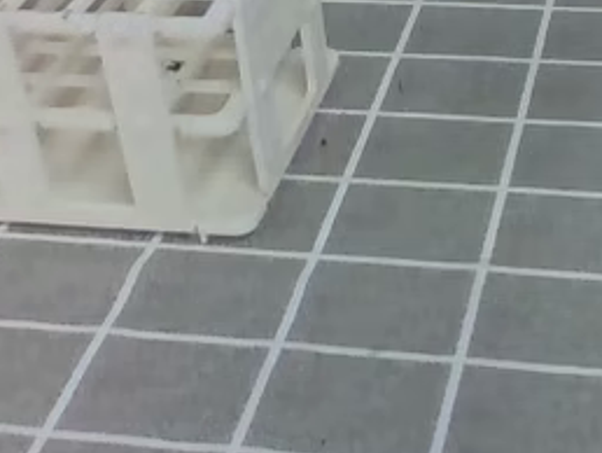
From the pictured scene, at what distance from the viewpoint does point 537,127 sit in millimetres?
420

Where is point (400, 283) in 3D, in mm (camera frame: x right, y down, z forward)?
(26, 15, 366)

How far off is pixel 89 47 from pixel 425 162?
4.03 inches

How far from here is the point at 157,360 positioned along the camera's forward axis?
0.352 meters

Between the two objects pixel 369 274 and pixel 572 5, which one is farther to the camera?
pixel 572 5

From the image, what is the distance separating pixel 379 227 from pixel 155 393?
0.083 meters

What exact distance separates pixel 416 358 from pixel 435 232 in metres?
0.052

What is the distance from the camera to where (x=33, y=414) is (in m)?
0.341

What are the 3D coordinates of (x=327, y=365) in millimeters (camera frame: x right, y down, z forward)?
(6, 34, 343)

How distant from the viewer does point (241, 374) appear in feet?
1.128

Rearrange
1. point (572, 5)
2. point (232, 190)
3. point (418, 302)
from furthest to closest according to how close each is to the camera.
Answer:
point (572, 5), point (232, 190), point (418, 302)

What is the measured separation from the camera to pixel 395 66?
460mm

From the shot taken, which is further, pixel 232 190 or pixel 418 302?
pixel 232 190

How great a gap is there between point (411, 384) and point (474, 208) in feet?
0.239

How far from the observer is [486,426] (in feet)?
1.048

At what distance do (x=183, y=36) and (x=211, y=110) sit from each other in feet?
0.128

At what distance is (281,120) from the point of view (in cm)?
41.1

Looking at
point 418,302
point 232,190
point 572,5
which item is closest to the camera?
point 418,302

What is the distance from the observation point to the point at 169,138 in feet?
1.230

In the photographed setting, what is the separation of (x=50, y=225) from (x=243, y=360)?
8.6 cm

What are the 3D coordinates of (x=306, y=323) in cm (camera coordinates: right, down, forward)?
(0.1, 2.4, 35.6)

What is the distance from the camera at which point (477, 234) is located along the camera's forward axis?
379mm

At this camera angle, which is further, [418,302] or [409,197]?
[409,197]
